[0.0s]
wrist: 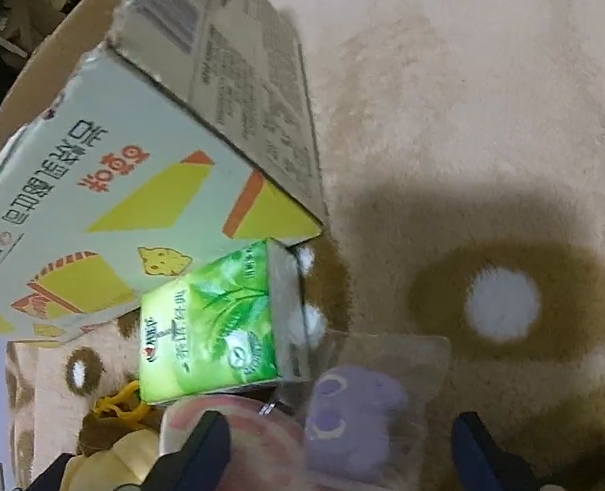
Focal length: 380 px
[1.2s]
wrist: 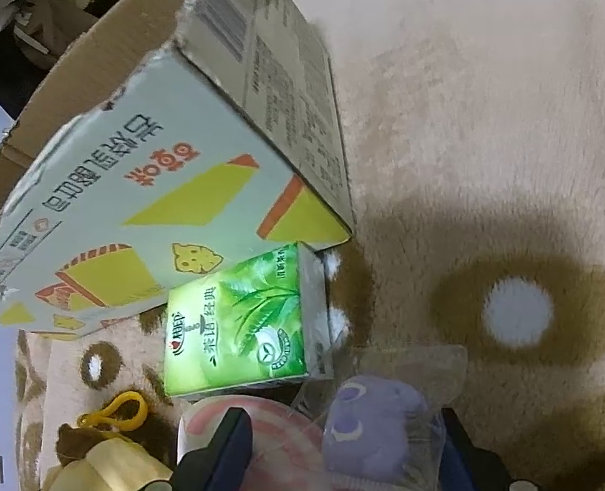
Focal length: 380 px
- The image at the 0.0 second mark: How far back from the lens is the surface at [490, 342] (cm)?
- 11.6 cm.
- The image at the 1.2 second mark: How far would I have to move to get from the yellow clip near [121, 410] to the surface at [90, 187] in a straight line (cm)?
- 15.1 cm.
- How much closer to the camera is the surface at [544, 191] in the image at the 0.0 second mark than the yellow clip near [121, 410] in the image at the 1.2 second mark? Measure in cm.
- 7.6 cm.
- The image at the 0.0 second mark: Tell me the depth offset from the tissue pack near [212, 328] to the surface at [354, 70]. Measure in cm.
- 4.9 cm.
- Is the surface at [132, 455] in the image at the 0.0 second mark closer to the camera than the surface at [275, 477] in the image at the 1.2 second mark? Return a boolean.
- False
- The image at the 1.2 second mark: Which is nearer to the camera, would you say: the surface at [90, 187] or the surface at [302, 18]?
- The surface at [90, 187].
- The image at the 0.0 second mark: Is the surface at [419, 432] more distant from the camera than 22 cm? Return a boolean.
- False
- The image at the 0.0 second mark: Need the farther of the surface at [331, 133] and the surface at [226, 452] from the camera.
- The surface at [331, 133].
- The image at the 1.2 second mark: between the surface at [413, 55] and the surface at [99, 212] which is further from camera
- The surface at [413, 55].
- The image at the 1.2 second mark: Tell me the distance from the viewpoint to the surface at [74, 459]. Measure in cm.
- 14.8 cm.
